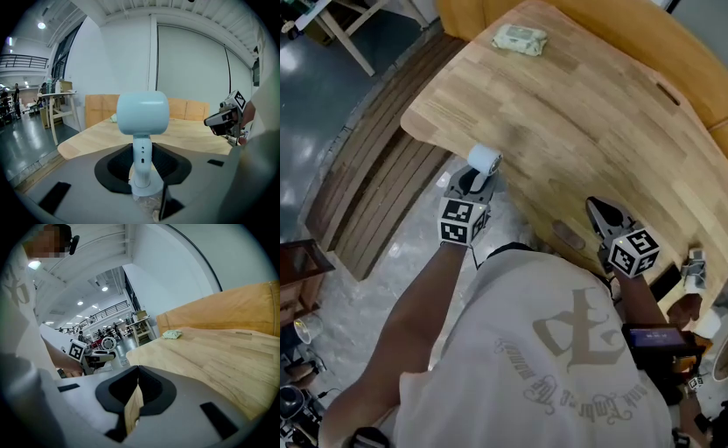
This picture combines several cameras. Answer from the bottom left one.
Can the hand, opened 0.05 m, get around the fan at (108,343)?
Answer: no
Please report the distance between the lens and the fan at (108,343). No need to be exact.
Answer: 0.26 m
